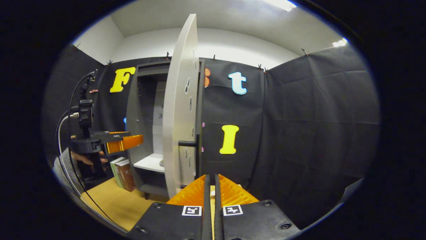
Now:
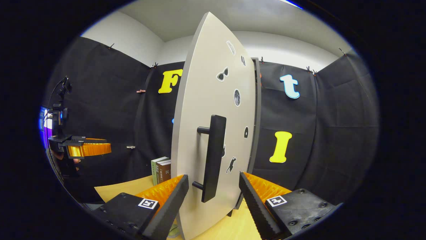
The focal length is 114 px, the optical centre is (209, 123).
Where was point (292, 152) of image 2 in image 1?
[241, 144]
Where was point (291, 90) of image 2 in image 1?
[238, 86]
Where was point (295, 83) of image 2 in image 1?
[243, 80]
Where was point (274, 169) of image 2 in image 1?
[226, 160]
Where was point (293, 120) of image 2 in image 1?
[239, 115]
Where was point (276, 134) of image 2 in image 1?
[223, 127]
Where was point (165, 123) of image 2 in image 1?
[117, 123]
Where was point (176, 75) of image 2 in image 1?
[127, 73]
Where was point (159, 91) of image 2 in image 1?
[111, 90]
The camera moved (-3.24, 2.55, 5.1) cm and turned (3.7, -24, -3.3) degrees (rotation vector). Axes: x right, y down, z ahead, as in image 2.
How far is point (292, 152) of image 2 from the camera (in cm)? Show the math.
Same point in image 1: (241, 144)
Lens distortion: too large to triangulate
Estimated depth ~ 74.7 cm
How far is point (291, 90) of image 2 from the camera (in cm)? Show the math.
Same point in image 1: (238, 86)
Lens distortion: too large to triangulate
Estimated depth ~ 77.8 cm
